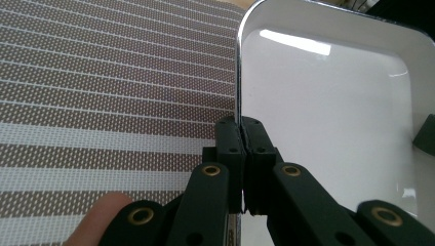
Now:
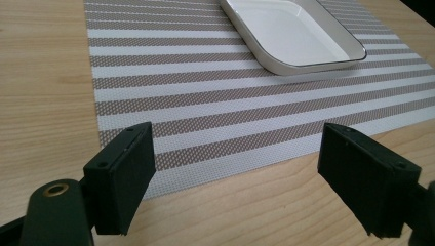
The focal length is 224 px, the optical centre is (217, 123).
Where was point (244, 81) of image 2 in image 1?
out of view
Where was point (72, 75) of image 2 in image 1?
out of view
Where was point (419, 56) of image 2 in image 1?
out of view
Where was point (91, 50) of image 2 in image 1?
out of view
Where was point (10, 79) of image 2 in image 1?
out of view
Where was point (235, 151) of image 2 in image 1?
out of view
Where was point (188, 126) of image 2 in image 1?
out of view
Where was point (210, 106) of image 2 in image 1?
out of view
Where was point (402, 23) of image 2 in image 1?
out of view
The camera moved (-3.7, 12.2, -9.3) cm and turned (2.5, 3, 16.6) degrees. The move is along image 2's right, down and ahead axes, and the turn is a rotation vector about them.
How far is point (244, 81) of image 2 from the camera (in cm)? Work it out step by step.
In image 1: out of view, so can't triangulate
Depth by eye: about 20.1 cm
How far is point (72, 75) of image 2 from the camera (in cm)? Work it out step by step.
In image 1: out of view, so can't triangulate
Depth by eye: about 15.6 cm
